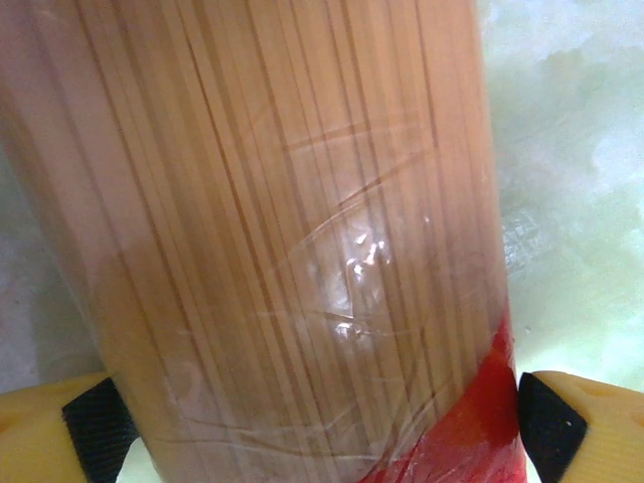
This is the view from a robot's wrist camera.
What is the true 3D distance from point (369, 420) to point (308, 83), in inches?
2.4 inches

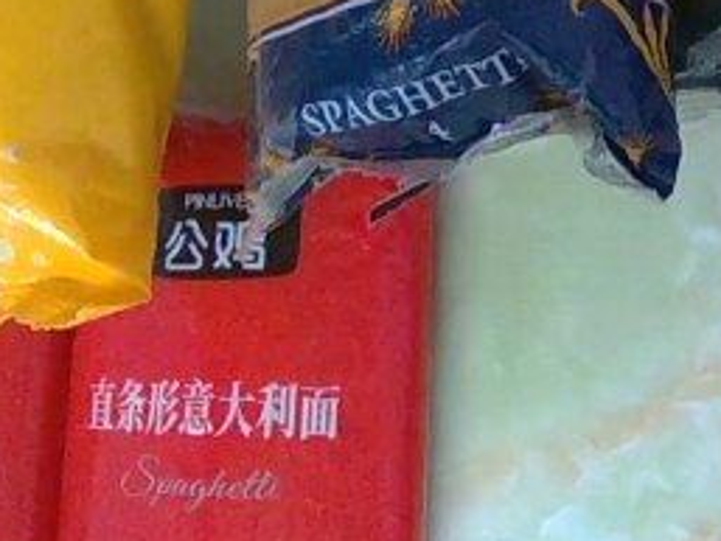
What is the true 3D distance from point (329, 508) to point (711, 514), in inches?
3.2 inches

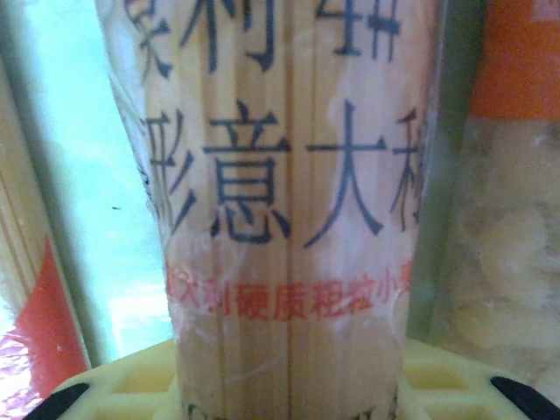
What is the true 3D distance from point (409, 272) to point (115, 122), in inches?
2.9 inches

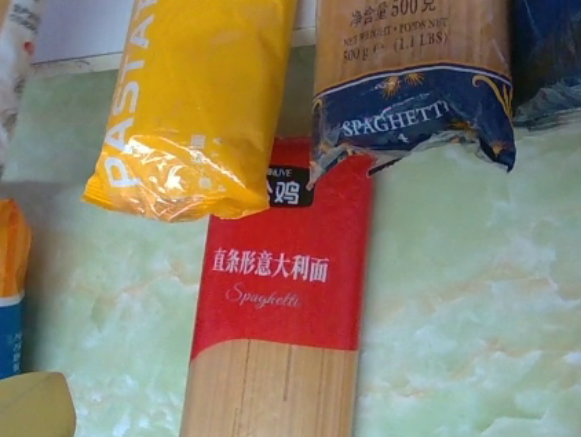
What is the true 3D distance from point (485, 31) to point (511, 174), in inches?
3.9 inches

